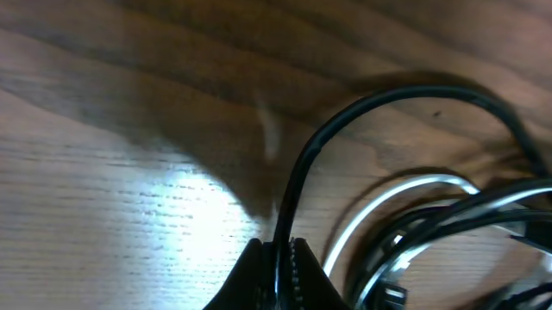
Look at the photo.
> Measure how far the spot at pixel (x=90, y=114) and the spot at pixel (x=135, y=217) are from each other. I need it in centimetres. Don't use digits.
Four centimetres
> Depth to the spot at pixel (x=135, y=217), please. I need it in centimetres. Don't use digits.
Ten centimetres
> Camera-to-spot at pixel (x=4, y=244) range, in centimetres? Don't use digits.
Nine centimetres
> Please tell me the depth of the spot at pixel (x=415, y=245) as seen from the camera. I need it in centimetres. Don't use digits.
Eleven centimetres
